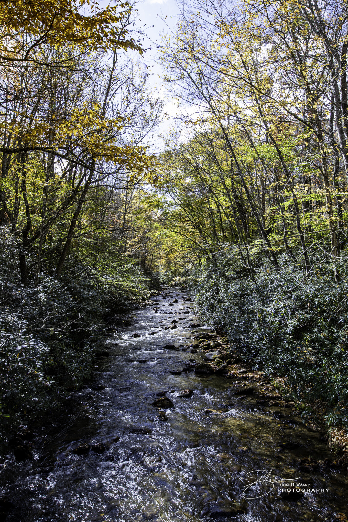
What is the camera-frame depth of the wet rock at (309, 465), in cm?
347.5
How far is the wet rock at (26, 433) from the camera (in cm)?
409.8
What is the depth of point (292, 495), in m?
3.09
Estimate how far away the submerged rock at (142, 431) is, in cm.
434.8
